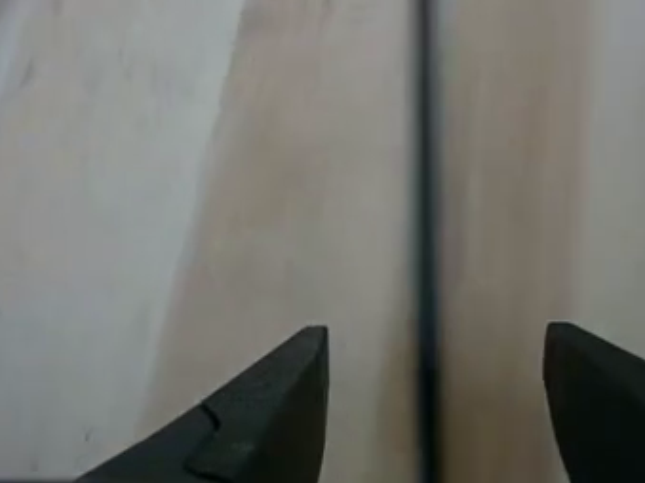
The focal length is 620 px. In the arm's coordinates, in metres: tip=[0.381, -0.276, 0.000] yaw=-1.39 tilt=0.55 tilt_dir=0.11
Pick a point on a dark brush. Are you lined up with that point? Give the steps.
Dark brush: pixel (423, 179)
Where the gripper would land: (431, 350)
Offset right in the image ≈ -0.002 m
Offset up in the image ≈ 0.035 m
Image right, in the arm's axes = (cos(yaw), sin(yaw)) = (cos(-1.39), sin(-1.39)) = (0.180, -0.984)
Image up, in the arm's axes = (-sin(yaw), cos(yaw)) = (0.984, 0.180)
Move = offset right × image right + offset up × image up = -0.002 × (0.180, -0.984) + 0.035 × (0.984, 0.180) = (0.034, 0.008) m
New position = tip + move = (0.381, -0.276) + (0.034, 0.008) = (0.415, -0.268) m
Distance to move = √(0.034² + 0.008²) = 0.035 m
Lined up (within 0.02 m)? 0.035 ≥ 0.02, so no
